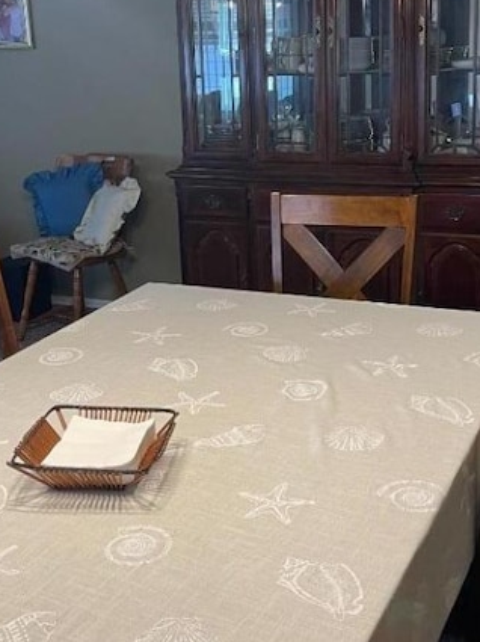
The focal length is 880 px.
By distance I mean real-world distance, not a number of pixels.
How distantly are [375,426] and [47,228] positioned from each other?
10.1 ft

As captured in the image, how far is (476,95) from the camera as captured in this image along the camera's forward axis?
3216 millimetres

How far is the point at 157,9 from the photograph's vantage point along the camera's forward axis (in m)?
4.02

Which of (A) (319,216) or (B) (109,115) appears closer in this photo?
(A) (319,216)

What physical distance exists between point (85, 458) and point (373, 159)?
2326 millimetres

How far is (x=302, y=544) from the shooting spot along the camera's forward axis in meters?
1.15

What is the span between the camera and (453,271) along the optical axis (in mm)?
3359

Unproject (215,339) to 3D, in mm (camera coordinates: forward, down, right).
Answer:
(1923, 37, -53)

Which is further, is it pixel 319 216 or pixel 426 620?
pixel 319 216

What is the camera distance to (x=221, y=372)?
173 cm

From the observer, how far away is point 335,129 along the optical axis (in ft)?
11.2

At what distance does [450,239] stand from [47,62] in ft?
7.49

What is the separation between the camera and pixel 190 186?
372 cm

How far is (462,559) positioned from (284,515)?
0.32 metres

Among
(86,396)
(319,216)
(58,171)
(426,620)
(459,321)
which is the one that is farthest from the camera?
(58,171)

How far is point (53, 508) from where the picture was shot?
127cm

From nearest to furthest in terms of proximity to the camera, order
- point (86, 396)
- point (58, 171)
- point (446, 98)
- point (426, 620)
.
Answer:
1. point (426, 620)
2. point (86, 396)
3. point (446, 98)
4. point (58, 171)

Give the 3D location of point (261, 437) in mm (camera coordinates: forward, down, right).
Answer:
(1447, 186, 36)

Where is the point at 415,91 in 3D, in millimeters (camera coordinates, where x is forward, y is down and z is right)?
(3253, -873, 669)

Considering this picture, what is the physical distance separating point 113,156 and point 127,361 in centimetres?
264

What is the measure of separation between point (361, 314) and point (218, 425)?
2.20 ft

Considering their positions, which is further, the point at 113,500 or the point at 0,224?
the point at 0,224

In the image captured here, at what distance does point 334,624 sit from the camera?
1.00 metres
